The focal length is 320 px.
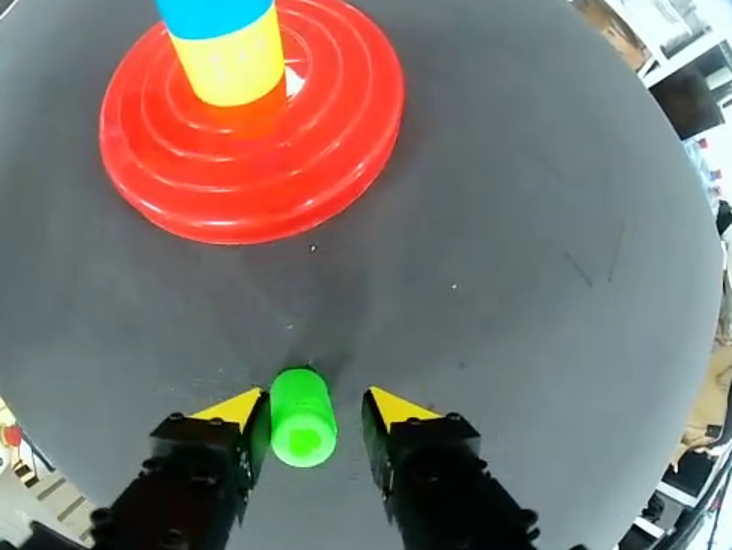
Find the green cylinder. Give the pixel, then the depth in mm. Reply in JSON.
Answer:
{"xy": [303, 416], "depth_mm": 90}

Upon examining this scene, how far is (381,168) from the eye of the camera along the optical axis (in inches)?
6.12

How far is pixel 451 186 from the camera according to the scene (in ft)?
0.529

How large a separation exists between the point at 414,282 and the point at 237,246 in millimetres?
86

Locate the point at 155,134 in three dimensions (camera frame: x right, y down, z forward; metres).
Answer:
(-0.097, -0.068, 0.116)

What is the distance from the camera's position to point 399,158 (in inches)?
6.21

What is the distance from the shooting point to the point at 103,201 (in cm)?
12.9

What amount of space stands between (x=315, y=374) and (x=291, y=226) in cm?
6.7

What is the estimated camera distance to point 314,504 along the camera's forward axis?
0.459 feet

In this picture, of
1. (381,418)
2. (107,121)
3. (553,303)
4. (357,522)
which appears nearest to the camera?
(381,418)

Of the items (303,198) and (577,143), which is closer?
(303,198)

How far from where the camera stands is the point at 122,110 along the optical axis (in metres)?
0.114

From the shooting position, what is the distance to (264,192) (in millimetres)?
125

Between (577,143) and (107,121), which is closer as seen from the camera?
(107,121)

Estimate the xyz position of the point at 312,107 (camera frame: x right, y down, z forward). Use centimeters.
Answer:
(-2.3, -7.8, 13.2)

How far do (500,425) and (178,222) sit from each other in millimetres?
198

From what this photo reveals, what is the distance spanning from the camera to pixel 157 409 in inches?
5.09

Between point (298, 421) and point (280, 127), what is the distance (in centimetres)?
12.0
